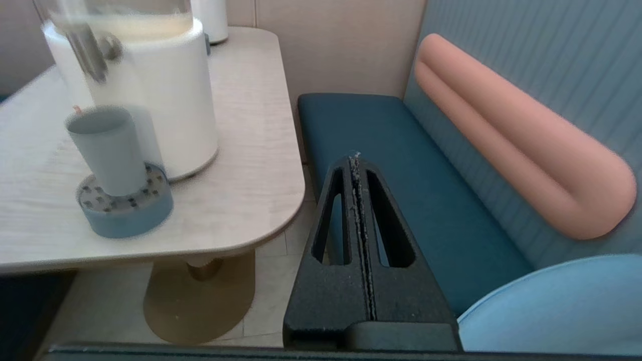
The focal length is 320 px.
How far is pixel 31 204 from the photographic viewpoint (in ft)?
1.641

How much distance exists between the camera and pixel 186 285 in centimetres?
121.8

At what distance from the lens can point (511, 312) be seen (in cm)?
41.9

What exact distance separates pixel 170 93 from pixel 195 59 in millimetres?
63

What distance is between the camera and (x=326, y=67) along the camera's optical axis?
153.9 centimetres

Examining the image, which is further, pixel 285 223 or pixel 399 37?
pixel 399 37

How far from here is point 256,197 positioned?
0.553 meters

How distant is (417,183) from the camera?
110.9 cm

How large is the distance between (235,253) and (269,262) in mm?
918

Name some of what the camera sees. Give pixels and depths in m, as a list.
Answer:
- round perforated drip tray [123, 206]: 0.450 m
- big white-based dispenser [165, 111]: 0.487 m
- grey-blue cup [106, 151]: 0.410 m
- brushed-steel dispenser tap [90, 47]: 0.367 m

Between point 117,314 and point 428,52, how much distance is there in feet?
5.070

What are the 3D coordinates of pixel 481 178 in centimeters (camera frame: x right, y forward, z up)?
(55.3, 111.2, 1.1)

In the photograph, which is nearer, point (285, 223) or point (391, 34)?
point (285, 223)

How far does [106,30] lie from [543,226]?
3.363 feet

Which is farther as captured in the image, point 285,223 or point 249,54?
point 249,54

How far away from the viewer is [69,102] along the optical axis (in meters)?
0.754

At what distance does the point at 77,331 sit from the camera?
1058mm

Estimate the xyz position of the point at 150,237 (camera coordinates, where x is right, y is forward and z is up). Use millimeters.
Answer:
(-250, 470, -83)
